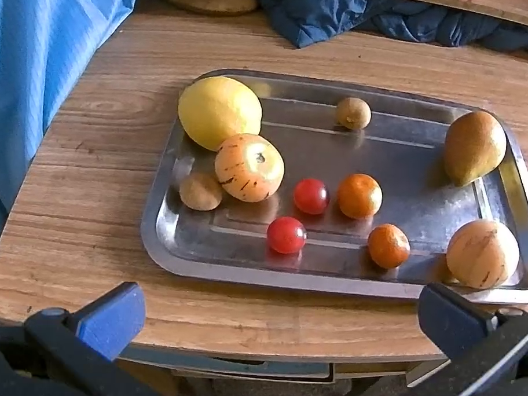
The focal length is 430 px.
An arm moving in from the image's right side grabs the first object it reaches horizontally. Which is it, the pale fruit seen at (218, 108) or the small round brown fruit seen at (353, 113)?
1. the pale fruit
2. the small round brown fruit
2.

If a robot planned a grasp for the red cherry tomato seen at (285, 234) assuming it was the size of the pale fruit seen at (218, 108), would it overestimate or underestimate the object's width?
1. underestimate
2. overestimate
2.

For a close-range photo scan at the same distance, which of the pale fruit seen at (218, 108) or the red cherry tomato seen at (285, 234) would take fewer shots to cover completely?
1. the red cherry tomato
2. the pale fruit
1.

